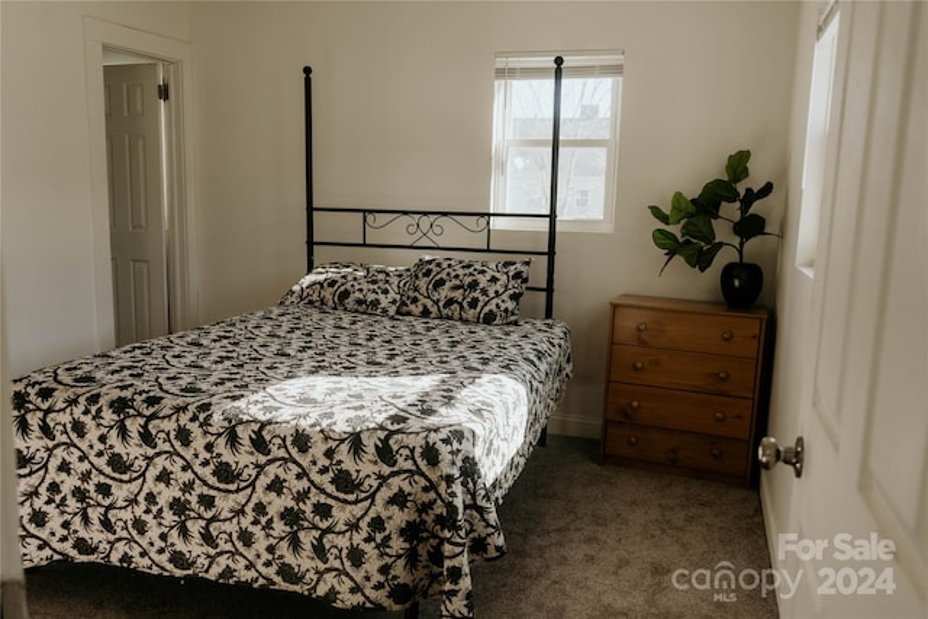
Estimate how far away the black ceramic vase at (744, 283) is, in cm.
322.7
